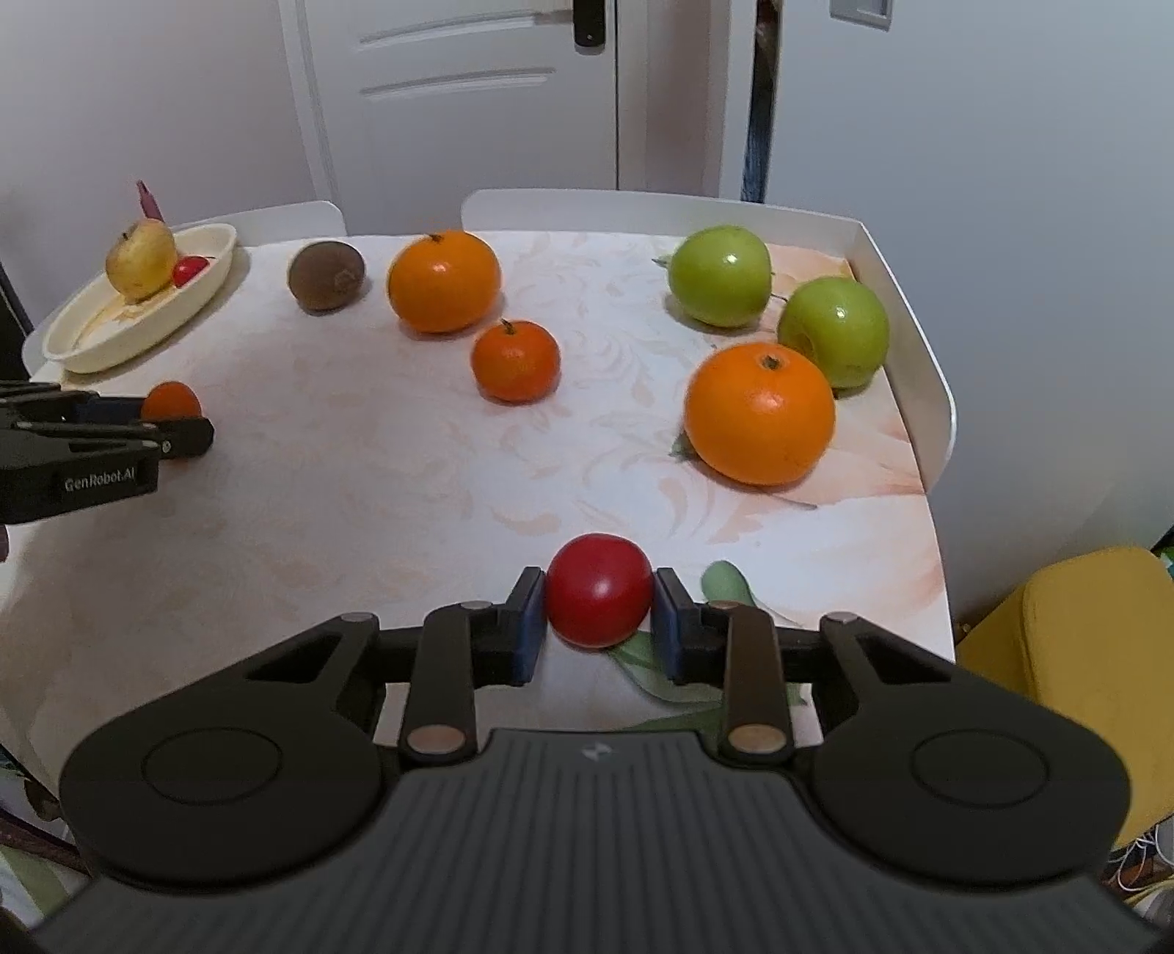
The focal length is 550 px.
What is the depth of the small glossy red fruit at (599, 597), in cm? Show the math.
True span ~ 3.0 cm
Endpoints: (599, 533), (599, 649)
Apparent span = 649 - 533 = 116 px
Distance = focal length * true span / apparent span = 550 * 3.0 / 116 = 14.2 cm
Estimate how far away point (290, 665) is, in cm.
7.3
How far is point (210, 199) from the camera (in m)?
0.88
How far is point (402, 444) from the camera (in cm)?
22.4
